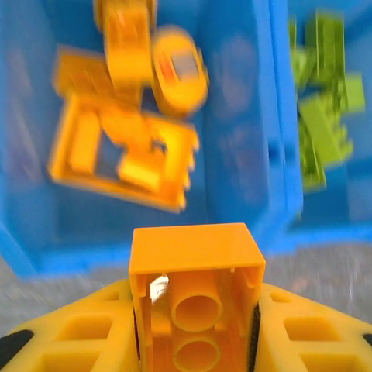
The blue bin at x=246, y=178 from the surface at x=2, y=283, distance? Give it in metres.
0.199
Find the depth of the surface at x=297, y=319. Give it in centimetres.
6.9
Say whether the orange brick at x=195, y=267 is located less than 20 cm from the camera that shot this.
Yes
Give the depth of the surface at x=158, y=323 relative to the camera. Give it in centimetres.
7.8
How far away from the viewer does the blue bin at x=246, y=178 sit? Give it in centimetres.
19.2
